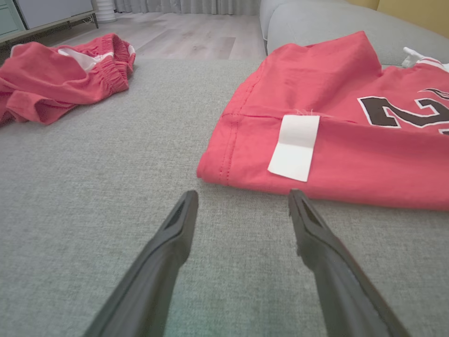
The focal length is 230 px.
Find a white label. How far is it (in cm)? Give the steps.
Position in the image: (293, 152)
Edges: (278, 141), (313, 149)
Apparent size = √((313 - 278)² + (149 - 141)²) = 36 px
Real size ≈ 2.5 cm
Depth = focal length × real size / apparent size = 230 × 2.5 / 36 = 16.0 cm
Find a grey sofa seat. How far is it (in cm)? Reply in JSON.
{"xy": [305, 24], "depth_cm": 74.5}
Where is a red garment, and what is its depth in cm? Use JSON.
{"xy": [29, 90], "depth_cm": 20.4}
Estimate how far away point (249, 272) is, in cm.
12.1
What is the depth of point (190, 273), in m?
0.12
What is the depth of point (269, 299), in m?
0.11
